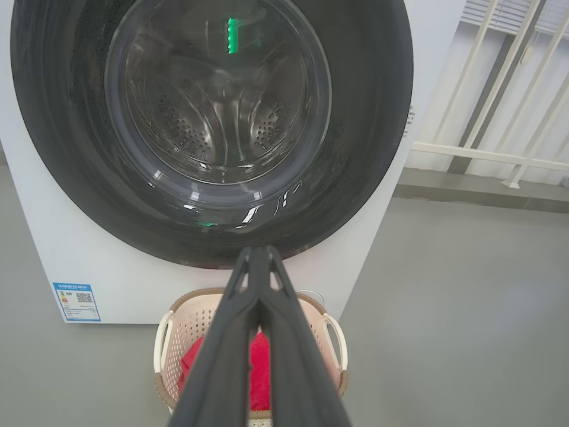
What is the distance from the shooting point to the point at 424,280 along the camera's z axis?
883mm

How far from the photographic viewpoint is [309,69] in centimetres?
36.8

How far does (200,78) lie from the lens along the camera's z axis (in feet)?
1.269

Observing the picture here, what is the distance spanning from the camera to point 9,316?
52.9 cm

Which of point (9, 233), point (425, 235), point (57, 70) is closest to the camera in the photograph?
point (57, 70)

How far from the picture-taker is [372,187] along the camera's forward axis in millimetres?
418

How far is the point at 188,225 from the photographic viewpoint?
1.405 ft

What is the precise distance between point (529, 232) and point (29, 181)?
66.84 inches

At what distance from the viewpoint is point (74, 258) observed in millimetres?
450

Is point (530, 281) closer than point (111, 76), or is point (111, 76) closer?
point (111, 76)

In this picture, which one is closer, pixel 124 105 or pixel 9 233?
pixel 124 105

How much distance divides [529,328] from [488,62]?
1.144 metres

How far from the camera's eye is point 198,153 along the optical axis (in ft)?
1.463

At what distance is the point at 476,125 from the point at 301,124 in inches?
53.96

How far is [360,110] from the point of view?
0.369m

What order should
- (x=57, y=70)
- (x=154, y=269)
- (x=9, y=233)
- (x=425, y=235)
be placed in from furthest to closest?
1. (x=425, y=235)
2. (x=9, y=233)
3. (x=154, y=269)
4. (x=57, y=70)

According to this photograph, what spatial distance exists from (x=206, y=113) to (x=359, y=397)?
564 millimetres

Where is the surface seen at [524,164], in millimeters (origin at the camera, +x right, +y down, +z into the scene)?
(1227, -250, 1519)

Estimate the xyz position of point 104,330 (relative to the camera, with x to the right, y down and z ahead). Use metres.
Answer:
(-0.364, 0.237, 0.549)

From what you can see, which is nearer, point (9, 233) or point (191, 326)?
point (191, 326)

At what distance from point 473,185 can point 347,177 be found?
1418mm

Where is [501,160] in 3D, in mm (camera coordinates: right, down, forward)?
(1095, -269, 1504)

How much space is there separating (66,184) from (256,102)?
11.23 inches
